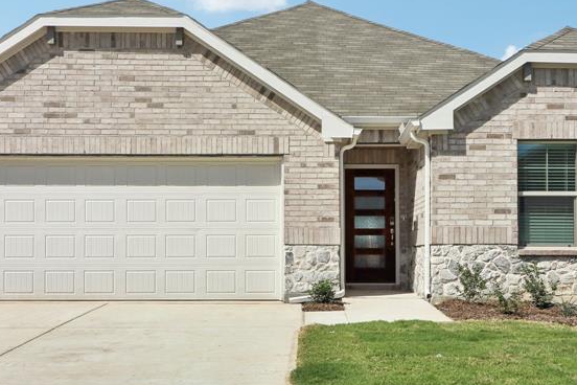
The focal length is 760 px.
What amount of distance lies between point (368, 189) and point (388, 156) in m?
0.81

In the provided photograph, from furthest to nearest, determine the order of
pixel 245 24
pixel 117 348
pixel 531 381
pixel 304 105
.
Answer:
pixel 245 24 > pixel 304 105 > pixel 117 348 > pixel 531 381

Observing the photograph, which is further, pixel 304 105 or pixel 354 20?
pixel 354 20

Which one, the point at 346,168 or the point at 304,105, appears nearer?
the point at 304,105

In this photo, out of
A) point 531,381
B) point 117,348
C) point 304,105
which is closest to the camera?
point 531,381

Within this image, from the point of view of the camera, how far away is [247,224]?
43.5ft

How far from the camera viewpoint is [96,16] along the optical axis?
13160 millimetres

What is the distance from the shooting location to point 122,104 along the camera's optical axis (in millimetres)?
13231

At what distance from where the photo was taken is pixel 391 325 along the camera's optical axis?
10125 millimetres

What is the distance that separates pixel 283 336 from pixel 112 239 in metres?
4.77

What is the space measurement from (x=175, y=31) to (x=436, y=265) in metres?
5.95

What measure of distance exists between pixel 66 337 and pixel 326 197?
507 centimetres

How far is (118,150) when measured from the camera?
43.2 feet

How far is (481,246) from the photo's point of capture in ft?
41.6

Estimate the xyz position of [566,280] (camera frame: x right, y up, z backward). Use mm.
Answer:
(4671, -1486, -12679)

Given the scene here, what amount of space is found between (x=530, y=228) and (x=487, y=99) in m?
2.32

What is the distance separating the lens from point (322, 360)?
312 inches

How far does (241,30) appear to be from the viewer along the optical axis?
1817 centimetres

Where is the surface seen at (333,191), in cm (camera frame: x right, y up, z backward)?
(78, 1, -1302)

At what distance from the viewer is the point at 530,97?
12.9m

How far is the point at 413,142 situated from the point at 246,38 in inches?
234

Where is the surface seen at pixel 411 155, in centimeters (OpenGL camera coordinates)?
(242, 73, -1492)
